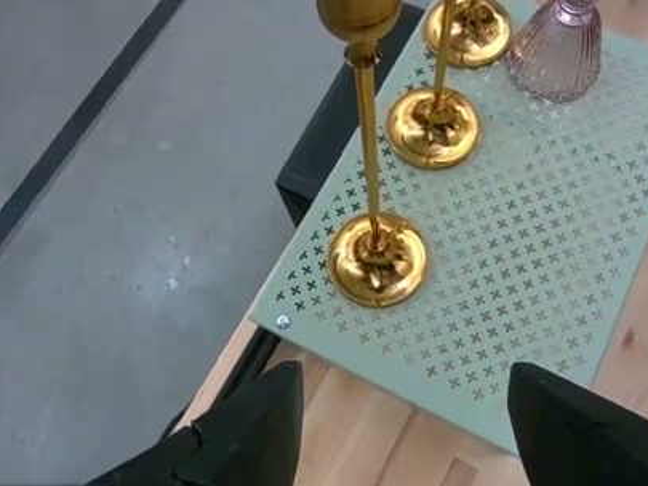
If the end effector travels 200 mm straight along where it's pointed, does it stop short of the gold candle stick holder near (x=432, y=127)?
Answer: yes
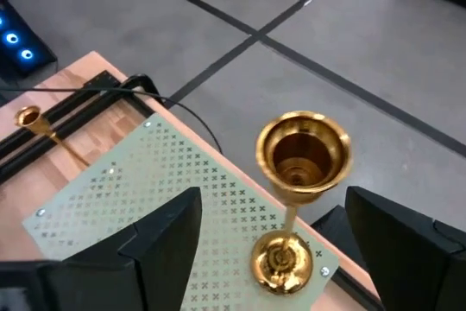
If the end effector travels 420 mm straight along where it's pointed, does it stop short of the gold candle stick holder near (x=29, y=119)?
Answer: no
